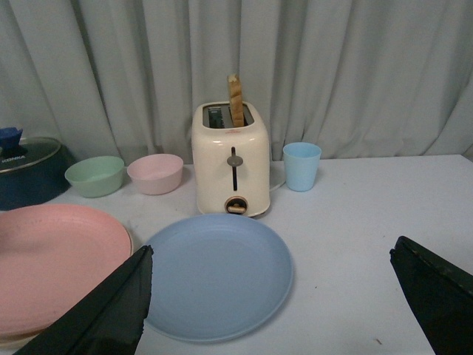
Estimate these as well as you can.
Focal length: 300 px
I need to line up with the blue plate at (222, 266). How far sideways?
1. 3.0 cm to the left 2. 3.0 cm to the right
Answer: 1. 3.0 cm to the left
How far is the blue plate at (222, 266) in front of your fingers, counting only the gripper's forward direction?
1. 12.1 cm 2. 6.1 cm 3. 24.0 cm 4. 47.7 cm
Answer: 3. 24.0 cm
